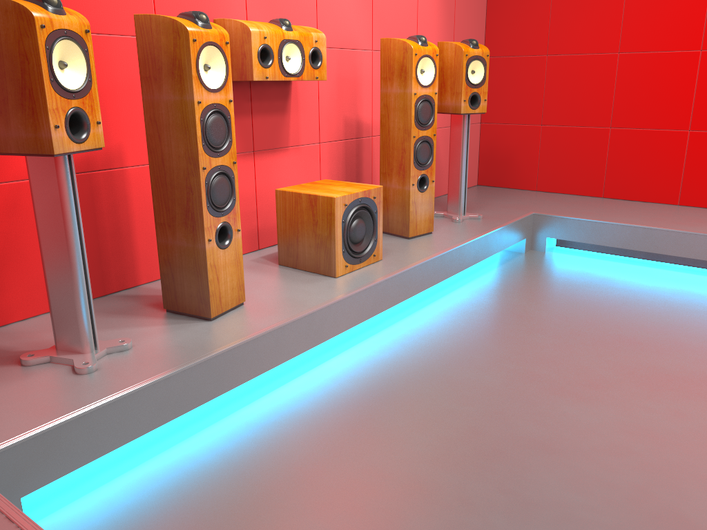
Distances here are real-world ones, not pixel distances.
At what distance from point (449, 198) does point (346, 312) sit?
1635 mm

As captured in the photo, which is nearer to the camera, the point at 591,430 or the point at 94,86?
the point at 94,86

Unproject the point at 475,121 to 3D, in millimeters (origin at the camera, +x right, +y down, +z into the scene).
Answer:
(960, -1134, 4823)

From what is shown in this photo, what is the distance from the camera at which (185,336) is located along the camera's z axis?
6.82 feet

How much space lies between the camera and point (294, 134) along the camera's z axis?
320cm

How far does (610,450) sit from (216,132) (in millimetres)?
1623

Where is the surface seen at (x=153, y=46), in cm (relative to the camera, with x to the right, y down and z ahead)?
(-65, -71, 200)

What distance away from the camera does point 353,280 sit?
2651mm

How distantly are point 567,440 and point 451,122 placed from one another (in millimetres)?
2311

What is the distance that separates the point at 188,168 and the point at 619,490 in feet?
5.38

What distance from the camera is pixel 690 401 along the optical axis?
6.99 ft

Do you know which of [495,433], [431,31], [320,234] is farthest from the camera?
[431,31]

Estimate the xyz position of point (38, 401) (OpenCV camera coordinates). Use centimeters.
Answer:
(-85, 37, 166)

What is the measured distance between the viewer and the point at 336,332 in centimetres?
245

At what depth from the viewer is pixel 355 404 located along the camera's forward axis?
2.13 metres

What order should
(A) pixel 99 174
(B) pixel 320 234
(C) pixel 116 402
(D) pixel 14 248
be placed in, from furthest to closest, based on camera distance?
(B) pixel 320 234 → (A) pixel 99 174 → (D) pixel 14 248 → (C) pixel 116 402

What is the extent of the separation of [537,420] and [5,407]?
159cm

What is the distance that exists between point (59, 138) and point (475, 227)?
2.47m

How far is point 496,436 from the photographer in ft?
6.33

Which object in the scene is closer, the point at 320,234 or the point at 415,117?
the point at 320,234

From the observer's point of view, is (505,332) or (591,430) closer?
(591,430)

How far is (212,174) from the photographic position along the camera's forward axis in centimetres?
211

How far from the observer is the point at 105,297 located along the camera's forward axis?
8.09 ft
